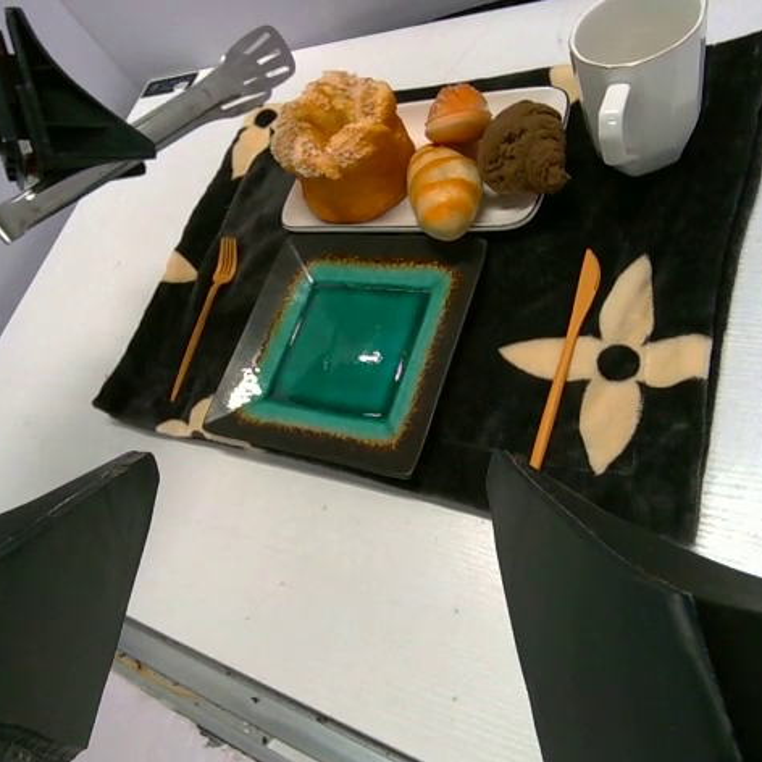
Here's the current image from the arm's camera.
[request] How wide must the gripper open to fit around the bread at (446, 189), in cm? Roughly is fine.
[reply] About 6 centimeters, judging by the image.
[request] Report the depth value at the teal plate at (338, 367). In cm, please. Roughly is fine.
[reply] It's about 53 centimeters away.
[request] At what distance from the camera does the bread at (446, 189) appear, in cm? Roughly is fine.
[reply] Roughly 49 centimeters from the viewpoint.
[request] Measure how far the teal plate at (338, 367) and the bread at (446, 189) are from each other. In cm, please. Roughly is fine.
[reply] ~17 centimeters
